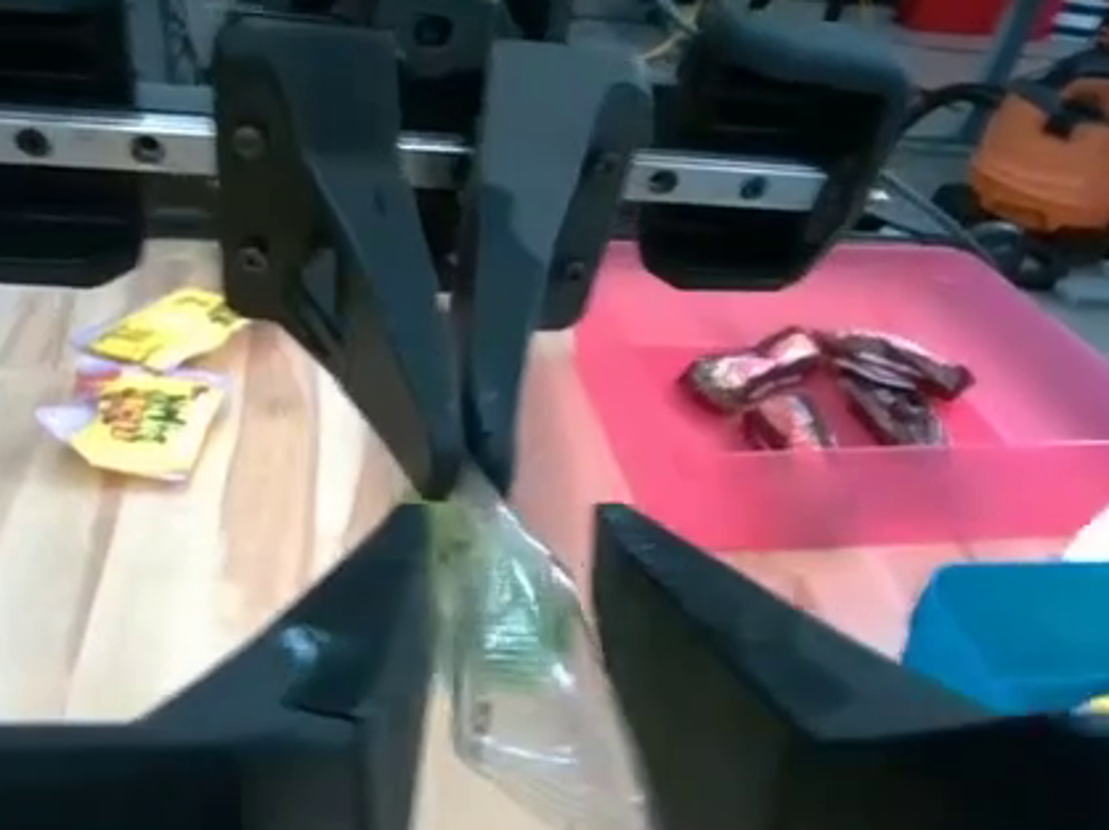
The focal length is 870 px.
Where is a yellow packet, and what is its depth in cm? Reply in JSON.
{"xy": [139, 430], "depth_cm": 41.6}
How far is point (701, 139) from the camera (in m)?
0.179
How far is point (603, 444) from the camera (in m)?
0.457
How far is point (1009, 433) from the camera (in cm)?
48.9
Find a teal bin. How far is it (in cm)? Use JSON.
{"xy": [1033, 635], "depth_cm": 33.8}
